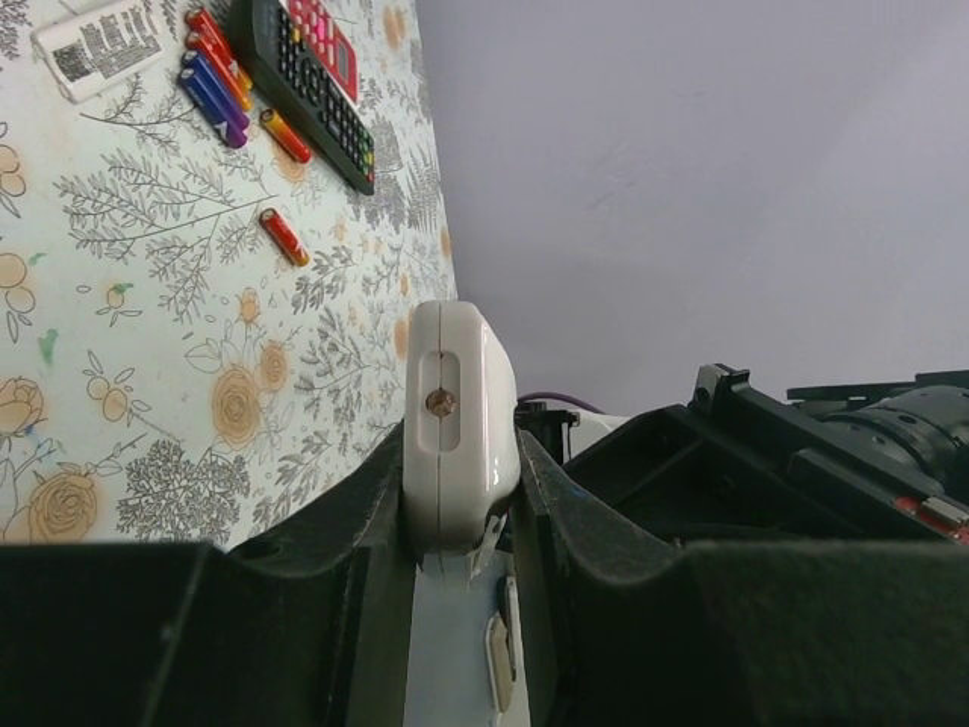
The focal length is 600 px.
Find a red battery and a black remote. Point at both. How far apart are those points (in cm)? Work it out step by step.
Red battery: at (270, 220), depth: about 33.2 cm
Black remote: at (291, 76), depth: about 33.2 cm
Difference across the image: about 8.2 cm
Depth difference = 33.2 - 33.2 = 0.0 cm
Distance = sqrt(difference across the image^2 + depth difference^2) = sqrt(8.2^2 + 0.0^2) = 8.2 cm
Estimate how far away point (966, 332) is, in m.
0.717
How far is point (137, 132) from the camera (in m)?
0.246
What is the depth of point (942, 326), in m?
0.719
